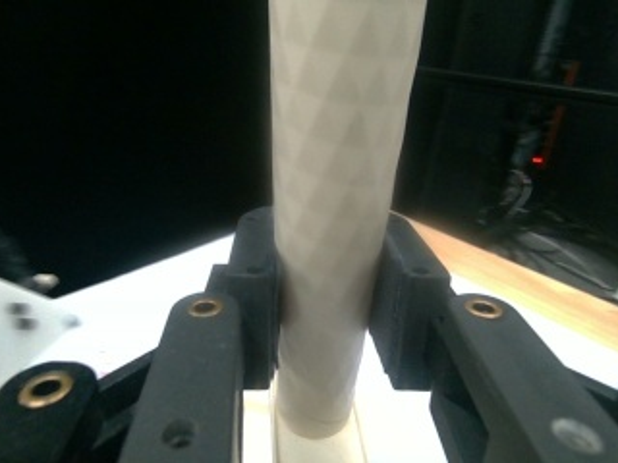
1. How far is point 311,118 from me, looking through this camera in centimetres? No need to be exact. Answer in JSON.
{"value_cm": 7}
2. Compare the depth of point 586,186 and point 369,155. Which is farther? Answer in JSON.
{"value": "point 586,186"}
3. what is distance of point 396,43 to the camera
(Unit: centimetres) No need to be exact. Answer in JSON.
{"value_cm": 6}
4. Find which of point 449,427 and point 553,166 lies farther from the camera. Answer in JSON.
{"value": "point 553,166"}
5. At what distance from the camera does point 383,301 appear in centimetres? No need to be exact. Answer in JSON.
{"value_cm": 9}
